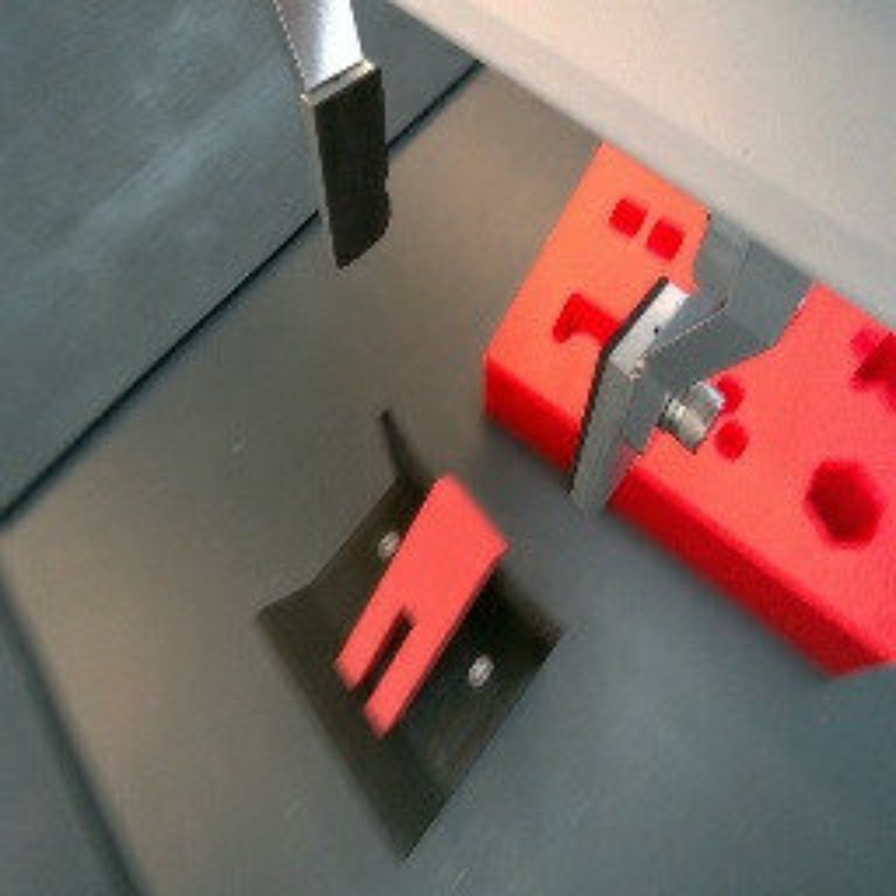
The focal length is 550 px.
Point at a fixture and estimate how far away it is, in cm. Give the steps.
Position in the image: (453, 736)
Edges: (315, 578), (504, 710)
Size in pixels = √((504 − 315)² + (710 − 578)²) = 231 px
Real size ≈ 12.3 cm
Distance = focal length × real size ÷ size in pixels = 550 × 12.3 ÷ 231 = 29.3 cm
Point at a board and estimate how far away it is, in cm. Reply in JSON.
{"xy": [768, 484], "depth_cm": 28.0}
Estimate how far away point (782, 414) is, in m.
0.29
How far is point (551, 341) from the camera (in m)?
0.31
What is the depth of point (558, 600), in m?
0.32
